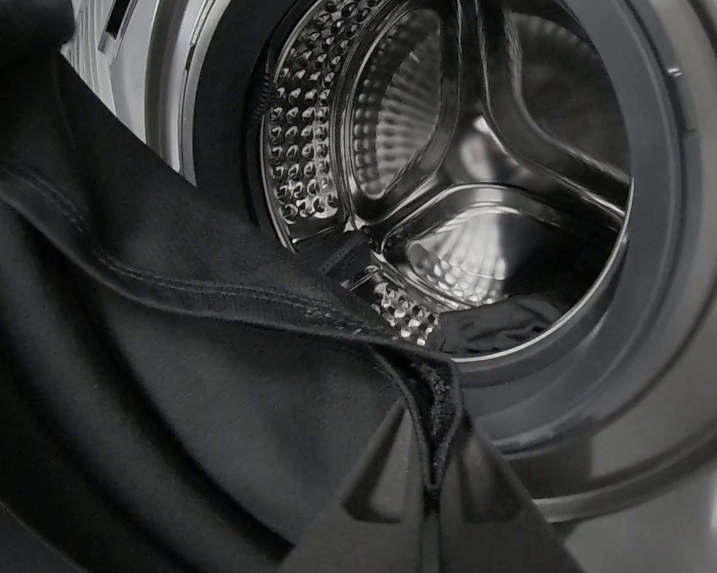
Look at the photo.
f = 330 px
- Tell me the distance from the camera to point (632, 343). In centimeters, please.
- approximately 9.7 cm
- What is the distance between the camera and point (533, 205), in centimeters?
- approximately 35.1 cm
- What distance is there between the drum at pixel (448, 144) and point (632, 343), in centimeters?
- approximately 34.5 cm
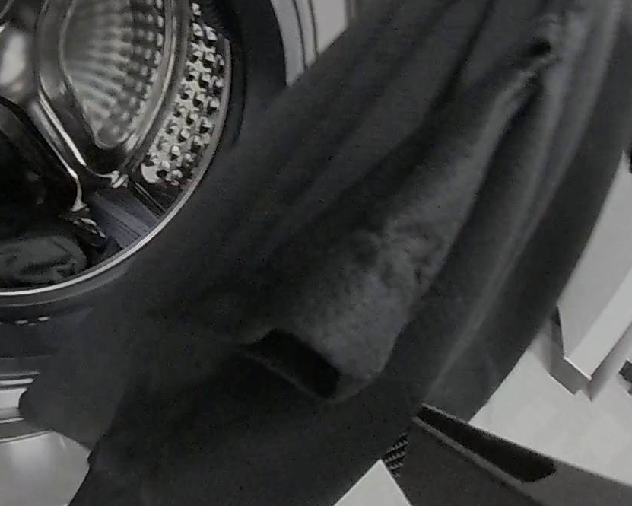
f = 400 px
- Tell me the distance from the camera to the dark cloth at pixel (7, 246). In centimeters, please.
- approximately 26.1 cm
- What is the distance between the camera and the steel drum at pixel (99, 27), in centimeters?
- approximately 37.1 cm
- What distance is there between the steel drum at pixel (99, 27) and the dark cloth at pixel (7, 246), in centimeters?
- approximately 29.4 cm
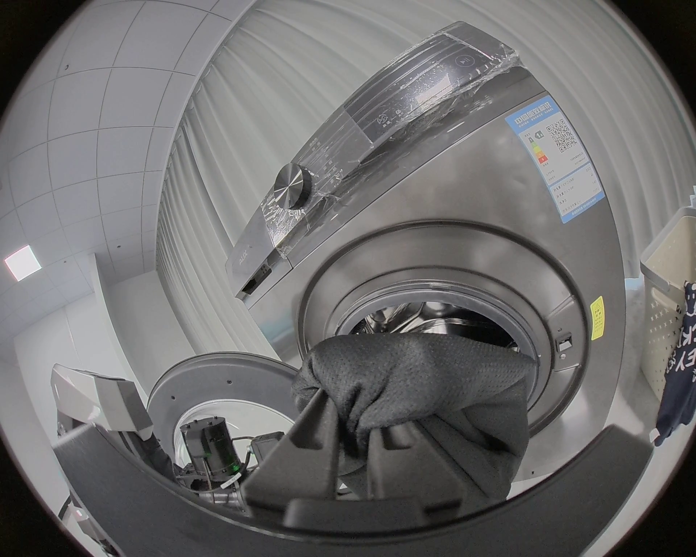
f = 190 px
- Tell me the distance from the camera to point (413, 230). In centimeters, please.
- approximately 18.6 cm
- What is the distance between the camera and point (274, 292), in centimeters?
- approximately 31.7 cm
- What distance is there between point (499, 282) and point (299, 280), in centimeters?
- approximately 25.6 cm
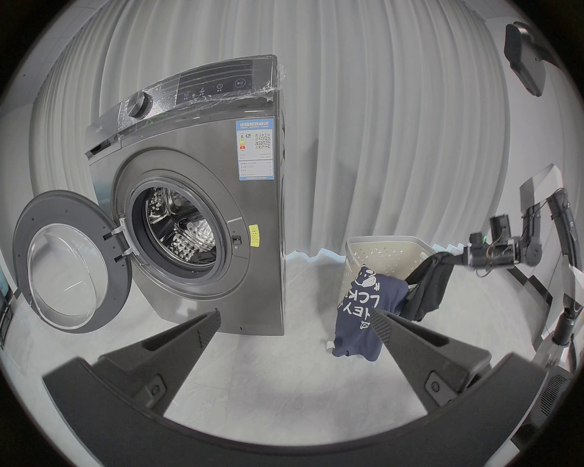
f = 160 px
- Tell me the distance from the camera to point (402, 131). In centimeters, please.
- approximately 68.1 cm
- What is the distance between the camera and the washing machine at pixel (182, 224), in centimeters?
- approximately 67.2 cm
- What distance is there between the washing machine at pixel (182, 224) and point (385, 267), in centimeters?
- approximately 99.1 cm
